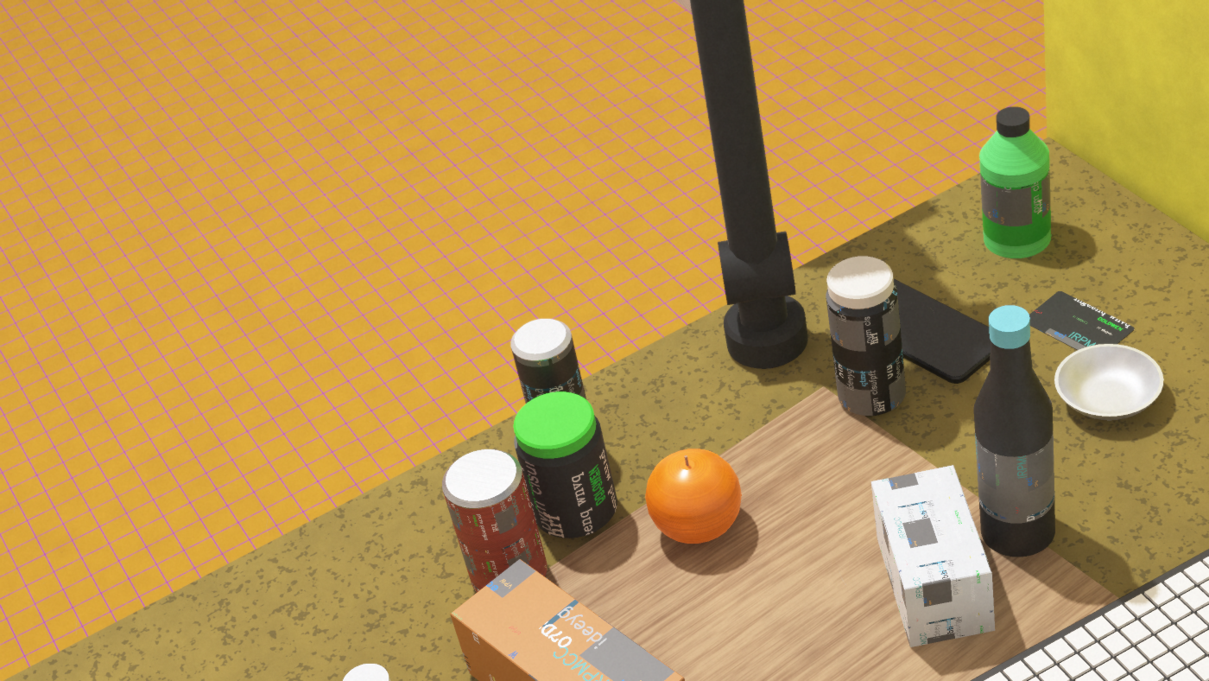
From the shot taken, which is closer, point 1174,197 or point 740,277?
point 740,277

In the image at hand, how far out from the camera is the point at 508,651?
5.053ft

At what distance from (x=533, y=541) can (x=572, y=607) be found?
4.21 inches

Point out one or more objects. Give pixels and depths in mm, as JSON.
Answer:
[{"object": "card", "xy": [1077, 322], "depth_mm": 1821}, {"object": "bottle", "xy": [1014, 443], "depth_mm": 1541}]

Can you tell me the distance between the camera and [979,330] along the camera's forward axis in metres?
1.824

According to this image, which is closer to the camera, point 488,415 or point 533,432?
point 533,432

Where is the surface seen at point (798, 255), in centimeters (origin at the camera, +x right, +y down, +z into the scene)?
(32.7, -14.4, 339.2)

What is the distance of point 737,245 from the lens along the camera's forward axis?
1776 millimetres

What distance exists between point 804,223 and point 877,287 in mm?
1780

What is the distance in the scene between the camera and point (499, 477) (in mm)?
1616

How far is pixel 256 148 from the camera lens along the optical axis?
3.906 metres

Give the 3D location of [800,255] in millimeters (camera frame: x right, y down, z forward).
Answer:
(330, -144, 3392)

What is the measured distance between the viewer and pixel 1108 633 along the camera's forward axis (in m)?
1.534

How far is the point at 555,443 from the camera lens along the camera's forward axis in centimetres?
164.9

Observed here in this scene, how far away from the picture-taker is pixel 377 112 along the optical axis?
3.929m

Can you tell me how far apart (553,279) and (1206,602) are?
201.3 centimetres

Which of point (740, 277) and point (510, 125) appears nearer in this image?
point (740, 277)

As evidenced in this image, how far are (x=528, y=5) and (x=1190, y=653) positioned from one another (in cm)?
285.1
